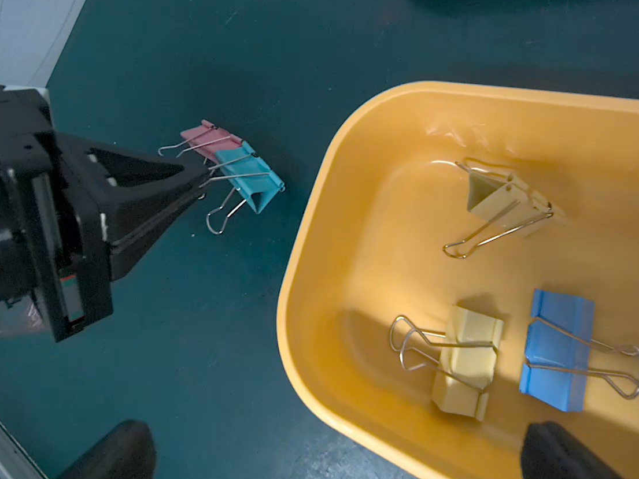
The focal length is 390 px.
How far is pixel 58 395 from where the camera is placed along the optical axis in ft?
1.152

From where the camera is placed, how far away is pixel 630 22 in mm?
233

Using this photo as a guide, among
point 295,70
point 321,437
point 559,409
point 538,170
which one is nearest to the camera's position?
point 559,409

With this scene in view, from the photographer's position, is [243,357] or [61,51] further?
[61,51]

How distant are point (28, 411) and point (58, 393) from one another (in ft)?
0.129

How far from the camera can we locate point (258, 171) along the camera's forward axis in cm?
29.4

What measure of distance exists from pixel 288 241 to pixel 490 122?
0.510ft

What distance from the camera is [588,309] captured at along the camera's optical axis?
7.81 inches

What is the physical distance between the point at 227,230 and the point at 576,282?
241mm

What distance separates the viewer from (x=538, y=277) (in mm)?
220

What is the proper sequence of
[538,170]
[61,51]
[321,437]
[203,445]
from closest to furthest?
1. [538,170]
2. [321,437]
3. [203,445]
4. [61,51]

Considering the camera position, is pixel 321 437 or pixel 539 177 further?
pixel 321 437

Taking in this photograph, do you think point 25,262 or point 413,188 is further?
point 413,188

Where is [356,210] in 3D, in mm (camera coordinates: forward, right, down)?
(247, 24, -18)

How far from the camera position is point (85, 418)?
0.332m

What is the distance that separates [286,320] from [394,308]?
7.6 centimetres

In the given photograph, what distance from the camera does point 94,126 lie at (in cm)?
42.2

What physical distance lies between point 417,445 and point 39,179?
0.187m

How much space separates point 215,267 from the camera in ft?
1.026

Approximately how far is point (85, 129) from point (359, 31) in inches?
12.38

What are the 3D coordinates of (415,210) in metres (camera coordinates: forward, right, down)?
(0.256, 0.064, -0.018)

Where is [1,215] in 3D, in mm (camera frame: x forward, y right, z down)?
(152, -123, -9)

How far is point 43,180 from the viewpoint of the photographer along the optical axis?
0.150 meters
